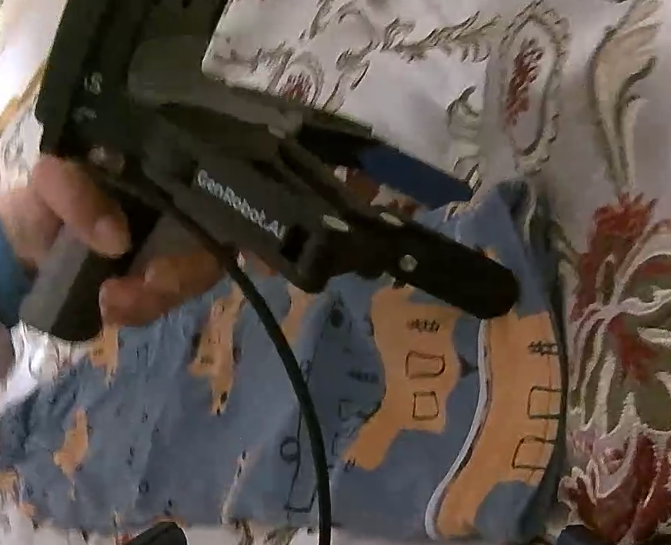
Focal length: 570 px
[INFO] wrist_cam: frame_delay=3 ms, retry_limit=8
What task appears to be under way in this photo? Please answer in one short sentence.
A patterned garment appears to be being handled or folded with a hand-held gripper.
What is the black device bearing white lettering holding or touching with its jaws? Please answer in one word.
Fabric
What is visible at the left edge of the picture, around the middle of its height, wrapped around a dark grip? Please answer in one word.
Hand
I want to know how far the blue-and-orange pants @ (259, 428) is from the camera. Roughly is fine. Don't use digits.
Thirty-one centimetres
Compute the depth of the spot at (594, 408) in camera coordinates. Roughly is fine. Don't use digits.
Fifteen centimetres
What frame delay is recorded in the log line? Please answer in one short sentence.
The recorded frame delay is 3 ms.
